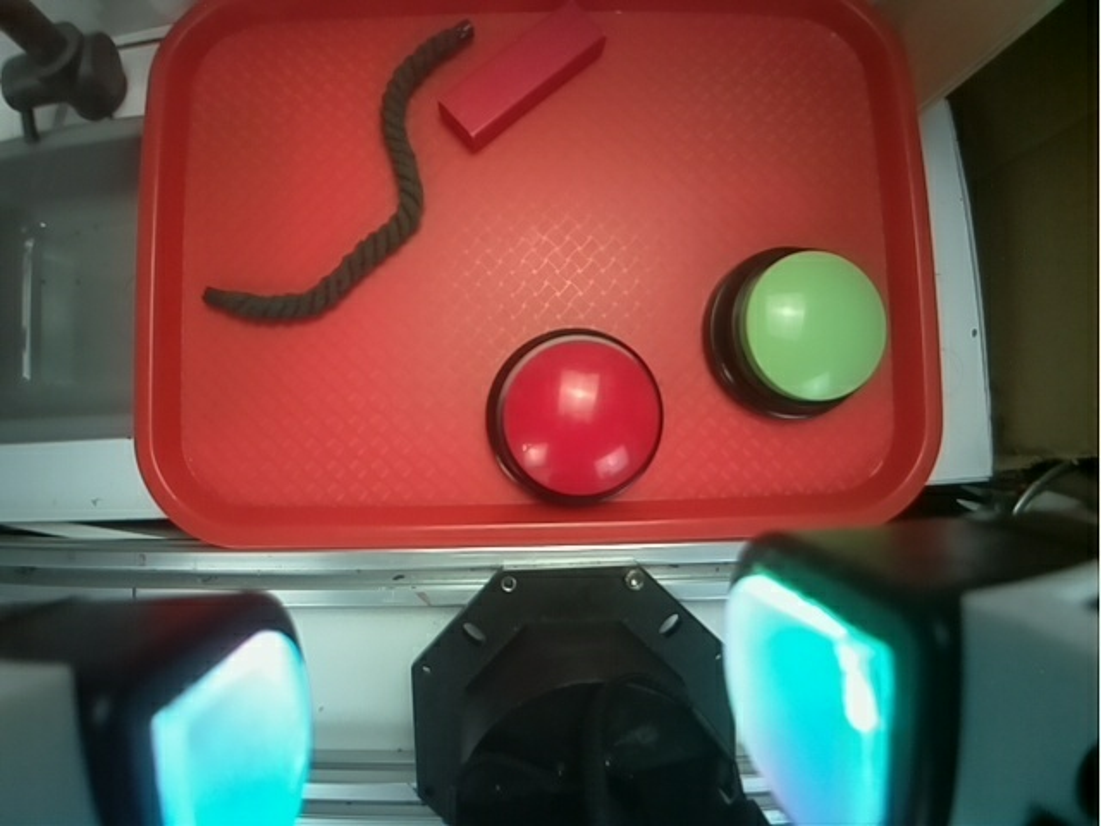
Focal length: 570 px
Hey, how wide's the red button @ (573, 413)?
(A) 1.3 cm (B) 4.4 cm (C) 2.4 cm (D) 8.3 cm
(D)

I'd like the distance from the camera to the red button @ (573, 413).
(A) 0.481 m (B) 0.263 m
(B)

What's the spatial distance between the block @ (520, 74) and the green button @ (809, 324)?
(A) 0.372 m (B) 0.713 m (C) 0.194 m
(C)

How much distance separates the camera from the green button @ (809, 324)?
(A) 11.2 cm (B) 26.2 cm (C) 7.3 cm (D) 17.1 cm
(B)

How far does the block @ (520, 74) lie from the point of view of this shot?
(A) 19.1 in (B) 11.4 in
(B)

